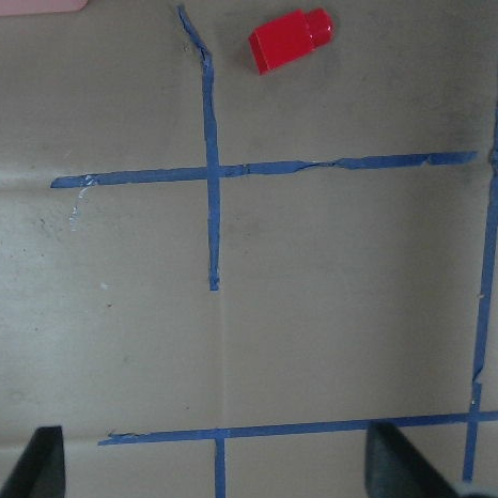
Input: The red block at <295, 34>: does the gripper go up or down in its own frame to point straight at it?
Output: Up.
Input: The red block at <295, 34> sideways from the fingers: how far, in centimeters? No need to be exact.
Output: Right 7 centimeters.
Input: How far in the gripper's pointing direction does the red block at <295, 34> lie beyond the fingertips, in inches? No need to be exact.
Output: Approximately 9 inches.
